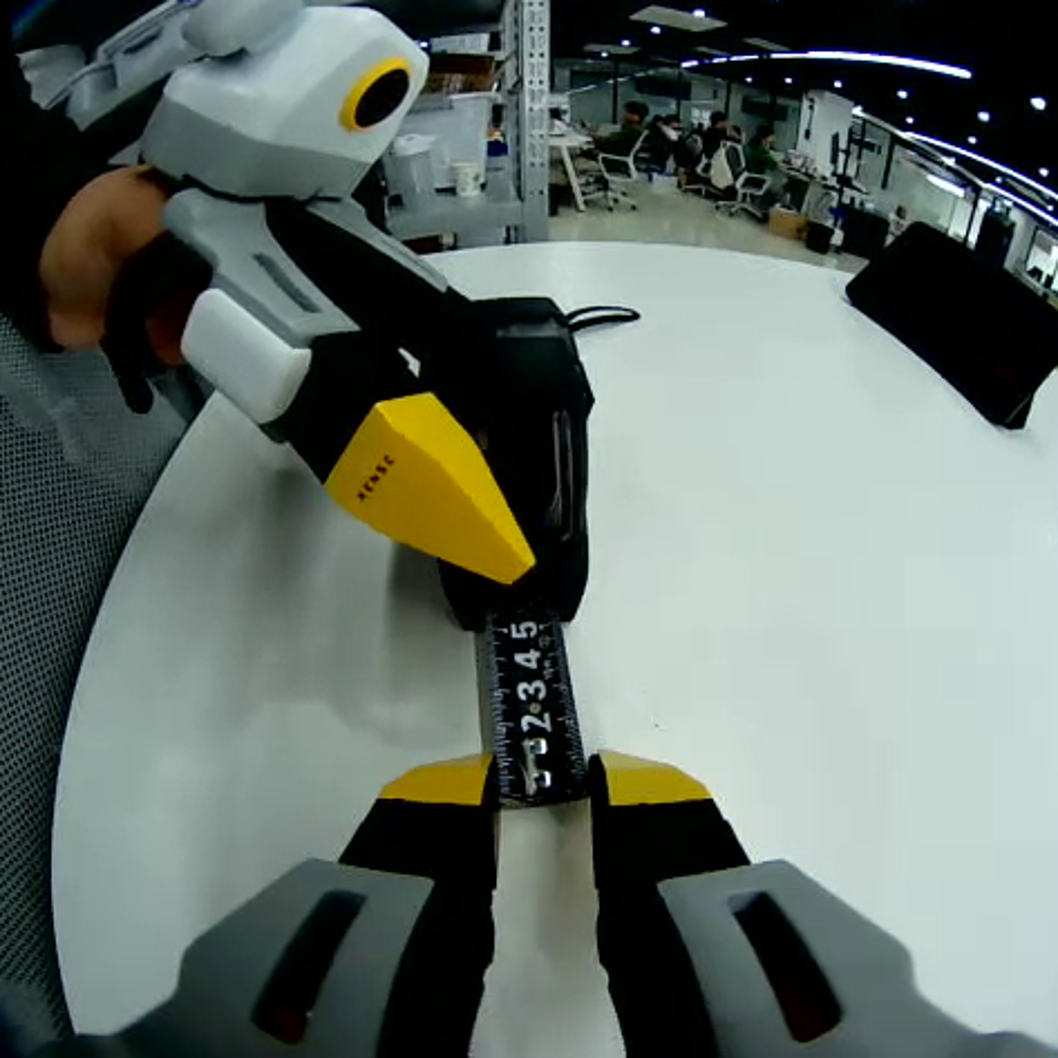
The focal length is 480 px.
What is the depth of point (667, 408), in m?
0.232
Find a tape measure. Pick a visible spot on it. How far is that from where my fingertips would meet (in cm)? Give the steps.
Where the fingertips would meet: pixel (544, 750), depth ≈ 12.5 cm
Tape measure: pixel (540, 757), depth ≈ 11.1 cm
Forward = object depth - fingertip depth = 11.1 - 12.5 = -1.4 cm
Right of the fingertips ≈ -0.1 cm
Down from the fingertips ≈ -0.5 cm
Distance = √(forward² + right² + down²) = √((-1.4)² + (-0.1)² + (-0.5)²) = 1.5 cm
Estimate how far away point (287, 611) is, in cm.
16.1
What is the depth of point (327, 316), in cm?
9.5
